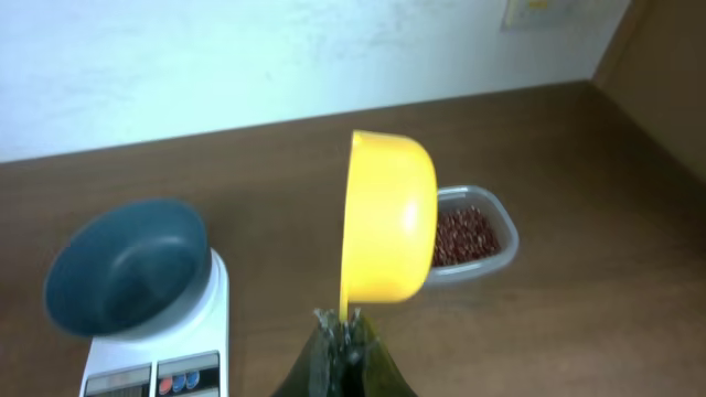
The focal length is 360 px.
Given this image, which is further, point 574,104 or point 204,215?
point 574,104

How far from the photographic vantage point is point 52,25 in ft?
1.633

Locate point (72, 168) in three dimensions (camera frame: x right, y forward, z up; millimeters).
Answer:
(-494, 632, 53)

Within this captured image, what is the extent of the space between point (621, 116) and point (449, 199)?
0.454m

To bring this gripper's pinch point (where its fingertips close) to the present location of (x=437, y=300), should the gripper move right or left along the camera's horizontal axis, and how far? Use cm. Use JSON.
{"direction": "right", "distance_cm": 11.0}

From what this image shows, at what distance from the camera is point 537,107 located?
691mm

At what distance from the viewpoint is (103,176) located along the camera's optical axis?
0.614 meters

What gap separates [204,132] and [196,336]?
0.405 metres

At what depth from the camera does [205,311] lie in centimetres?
41.9

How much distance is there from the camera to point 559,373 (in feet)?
1.280

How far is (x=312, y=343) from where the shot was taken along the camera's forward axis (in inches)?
2.88

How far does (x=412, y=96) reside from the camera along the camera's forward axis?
27.76 inches

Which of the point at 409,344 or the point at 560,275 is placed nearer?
the point at 409,344

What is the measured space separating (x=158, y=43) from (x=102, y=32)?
0.073 m

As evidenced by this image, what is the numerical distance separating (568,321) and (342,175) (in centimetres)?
37.1

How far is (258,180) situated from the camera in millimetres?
595

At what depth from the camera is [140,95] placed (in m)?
0.599

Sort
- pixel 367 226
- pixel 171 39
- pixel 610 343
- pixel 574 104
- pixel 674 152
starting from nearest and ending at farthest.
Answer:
pixel 367 226
pixel 610 343
pixel 171 39
pixel 674 152
pixel 574 104

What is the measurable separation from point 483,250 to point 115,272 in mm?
457

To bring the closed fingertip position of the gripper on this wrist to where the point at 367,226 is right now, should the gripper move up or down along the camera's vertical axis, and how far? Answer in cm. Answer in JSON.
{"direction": "up", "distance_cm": 2.7}

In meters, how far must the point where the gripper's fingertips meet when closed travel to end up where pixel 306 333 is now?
0.361

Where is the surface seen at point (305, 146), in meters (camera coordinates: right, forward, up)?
(-0.081, 0.645, 0.093)

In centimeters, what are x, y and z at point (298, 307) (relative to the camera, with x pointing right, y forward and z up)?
(-6.5, 45.0, -13.8)

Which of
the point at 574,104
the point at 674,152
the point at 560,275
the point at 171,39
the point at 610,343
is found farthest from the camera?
the point at 574,104

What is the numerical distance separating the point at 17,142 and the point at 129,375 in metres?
0.508

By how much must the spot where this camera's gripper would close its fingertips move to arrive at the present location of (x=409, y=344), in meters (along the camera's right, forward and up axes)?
(0.070, 0.322, -0.136)
